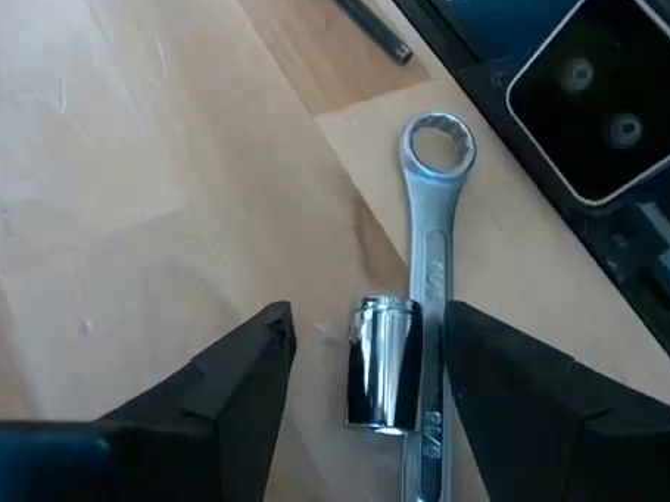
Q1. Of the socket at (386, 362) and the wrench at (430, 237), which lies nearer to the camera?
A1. Going with the socket.

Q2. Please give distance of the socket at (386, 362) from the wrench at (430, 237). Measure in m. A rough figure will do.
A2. roughly 0.04 m

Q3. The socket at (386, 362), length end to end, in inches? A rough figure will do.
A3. Around 1 in, longest side.

